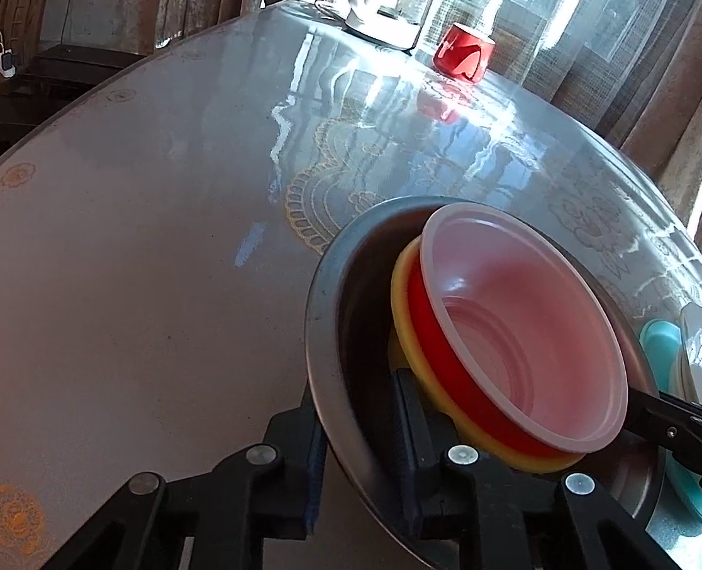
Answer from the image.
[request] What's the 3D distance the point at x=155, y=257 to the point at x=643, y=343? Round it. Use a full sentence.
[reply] Going straight from the point at x=155, y=257 to the point at x=643, y=343 covers 34 centimeters.
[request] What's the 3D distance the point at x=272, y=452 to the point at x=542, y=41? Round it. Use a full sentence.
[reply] Going straight from the point at x=272, y=452 to the point at x=542, y=41 covers 120 centimeters.
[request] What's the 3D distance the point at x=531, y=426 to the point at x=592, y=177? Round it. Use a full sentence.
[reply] Going straight from the point at x=531, y=426 to the point at x=592, y=177 covers 55 centimeters.
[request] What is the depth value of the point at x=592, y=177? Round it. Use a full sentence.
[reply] Relative to the camera, the point at x=592, y=177 sits at a depth of 50 centimeters.
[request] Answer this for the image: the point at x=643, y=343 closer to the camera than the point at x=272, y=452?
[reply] no
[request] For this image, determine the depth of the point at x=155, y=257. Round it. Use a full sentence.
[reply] Along the camera's viewing axis, the point at x=155, y=257 is 17 centimeters out.
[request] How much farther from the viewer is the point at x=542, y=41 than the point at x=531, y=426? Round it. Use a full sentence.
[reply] The camera's distance to the point at x=542, y=41 is greater than its distance to the point at x=531, y=426 by 75 centimeters.
